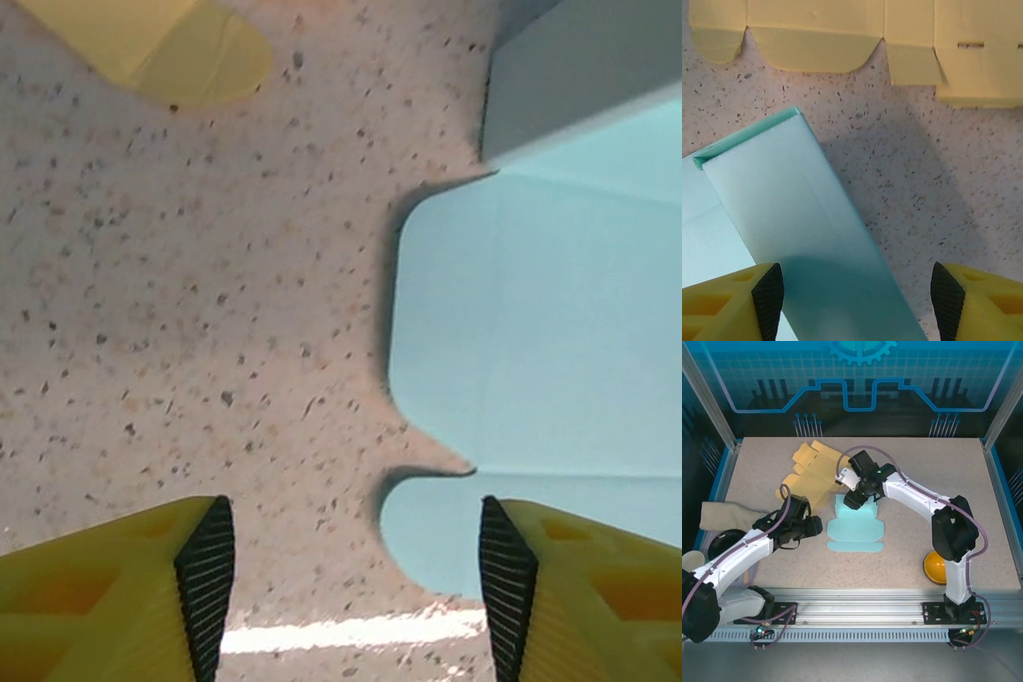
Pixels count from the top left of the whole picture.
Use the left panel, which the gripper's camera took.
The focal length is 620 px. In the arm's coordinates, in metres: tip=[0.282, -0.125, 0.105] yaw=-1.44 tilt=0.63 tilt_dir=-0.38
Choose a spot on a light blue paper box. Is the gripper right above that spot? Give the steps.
Light blue paper box: pixel (636, 350)
Where the gripper would land: (250, 439)
Offset right in the image ≈ 0.140 m
Offset up in the image ≈ 0.026 m
Image right, in the arm's axes = (cos(yaw), sin(yaw)) = (cos(-1.44), sin(-1.44)) = (0.130, -0.991)
Image up, in the arm's axes = (-sin(yaw), cos(yaw)) = (0.991, 0.130)
Move = offset right · image right + offset up · image up = 0.140 · (0.130, -0.991) + 0.026 · (0.991, 0.130) = (0.044, -0.135) m
Target = tip + move = (0.282, -0.125) + (0.044, -0.135) = (0.326, -0.260) m
Length of the move = √(0.044² + (-0.135)²) = 0.142 m
Lined up (within 0.02 m)? 0.142 ≥ 0.02, so no
